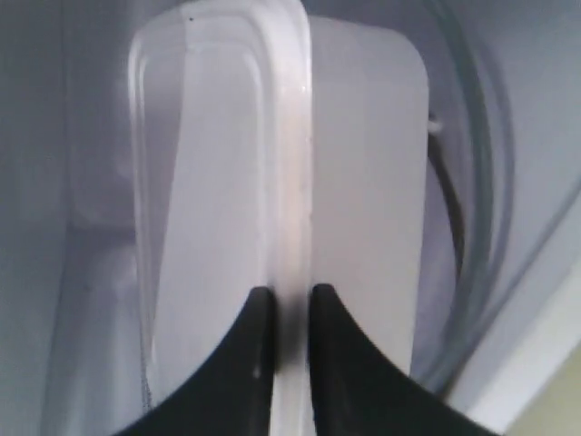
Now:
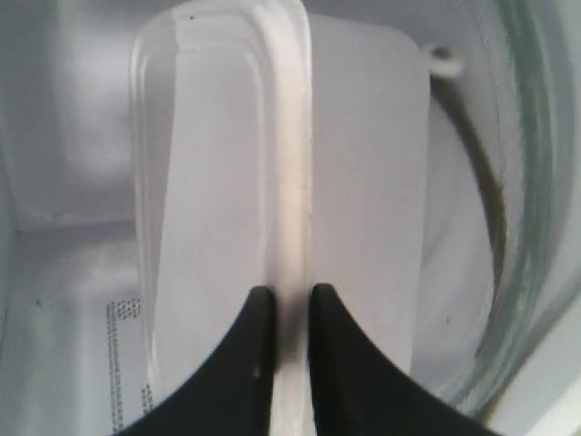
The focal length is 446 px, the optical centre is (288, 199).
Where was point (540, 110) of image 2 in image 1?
[491, 163]
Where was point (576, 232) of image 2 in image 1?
[511, 251]
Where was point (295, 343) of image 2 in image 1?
moved
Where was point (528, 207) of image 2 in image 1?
[481, 232]
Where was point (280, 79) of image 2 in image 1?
moved
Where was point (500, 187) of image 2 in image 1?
[463, 216]
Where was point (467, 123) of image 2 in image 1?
[443, 168]
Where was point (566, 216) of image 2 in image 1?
[505, 240]
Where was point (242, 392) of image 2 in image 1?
on the gripper
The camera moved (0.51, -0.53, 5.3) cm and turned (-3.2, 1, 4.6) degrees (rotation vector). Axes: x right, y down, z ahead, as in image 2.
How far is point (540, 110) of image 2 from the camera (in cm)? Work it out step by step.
In image 1: (491, 163)
Lens distortion: small
With the camera's turn undone = (491, 163) rotated by (3.2, -1, -4.6) degrees = (479, 122)
Parallax in x = 479 - 540 = -61 px
Pixels from centre = 479 - 288 = 191 px
Depth = (focal length * move right - pixels from centre * move ahead) / parallax = (446 * 0.51 - 191 * 5.3) / (-61) = (227.46 - 1012.3) / (-61) = -784.84 / (-61) = 12.9 cm
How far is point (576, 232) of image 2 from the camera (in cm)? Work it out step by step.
In image 1: (511, 251)
Lens distortion: small
With the camera's turn undone = (511, 251) rotated by (3.2, -1, -4.6) degrees = (503, 208)
Parallax in x = 503 - 576 = -73 px
Pixels from centre = 503 - 288 = 215 px
Depth = (focal length * move right - pixels from centre * move ahead) / parallax = (446 * 0.51 - 215 * 5.3) / (-73) = (227.46 - 1139.5) / (-73) = -912.04 / (-73) = 12.5 cm
